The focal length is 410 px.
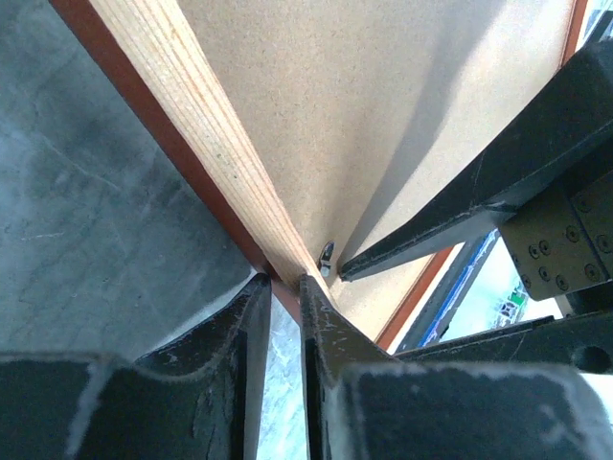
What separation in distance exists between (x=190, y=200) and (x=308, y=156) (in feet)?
0.145

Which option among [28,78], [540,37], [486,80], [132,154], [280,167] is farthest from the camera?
[540,37]

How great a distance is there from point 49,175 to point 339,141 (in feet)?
0.311

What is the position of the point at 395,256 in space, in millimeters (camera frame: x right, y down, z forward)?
(35, 11, 166)

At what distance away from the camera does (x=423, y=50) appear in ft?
0.564

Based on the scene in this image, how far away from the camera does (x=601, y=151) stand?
4.96 inches

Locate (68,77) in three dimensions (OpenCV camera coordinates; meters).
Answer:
(-0.049, -0.031, 0.083)

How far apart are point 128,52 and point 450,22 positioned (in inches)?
5.89

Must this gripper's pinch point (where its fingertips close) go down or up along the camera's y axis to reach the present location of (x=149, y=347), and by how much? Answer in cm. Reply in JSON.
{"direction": "down", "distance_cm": 1.9}

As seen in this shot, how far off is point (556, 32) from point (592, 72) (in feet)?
0.791

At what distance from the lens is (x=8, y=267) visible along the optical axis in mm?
88

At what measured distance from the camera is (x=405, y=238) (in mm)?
159

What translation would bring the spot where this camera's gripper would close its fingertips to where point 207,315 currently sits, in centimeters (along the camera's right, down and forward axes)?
(-2.7, 1.2, -0.3)

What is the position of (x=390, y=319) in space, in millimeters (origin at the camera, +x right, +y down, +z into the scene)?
(56, 60, 277)

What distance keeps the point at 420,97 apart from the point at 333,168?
0.062 metres

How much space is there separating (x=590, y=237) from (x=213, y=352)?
131mm

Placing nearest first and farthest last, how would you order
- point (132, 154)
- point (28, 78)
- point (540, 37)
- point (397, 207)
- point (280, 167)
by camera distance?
point (28, 78) → point (132, 154) → point (280, 167) → point (397, 207) → point (540, 37)

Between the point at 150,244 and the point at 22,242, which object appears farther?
the point at 150,244

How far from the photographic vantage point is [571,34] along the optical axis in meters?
0.332

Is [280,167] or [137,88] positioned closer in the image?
[137,88]

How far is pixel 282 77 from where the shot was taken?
11.9cm

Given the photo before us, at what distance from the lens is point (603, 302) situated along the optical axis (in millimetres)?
149

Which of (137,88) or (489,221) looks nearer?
(137,88)

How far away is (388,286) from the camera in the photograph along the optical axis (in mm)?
249

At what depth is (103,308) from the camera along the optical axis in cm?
11.1

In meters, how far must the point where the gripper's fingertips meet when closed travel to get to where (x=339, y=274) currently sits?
0.043

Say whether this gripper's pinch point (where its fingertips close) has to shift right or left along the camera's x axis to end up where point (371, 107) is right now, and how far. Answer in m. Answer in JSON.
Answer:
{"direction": "right", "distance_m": 0.033}
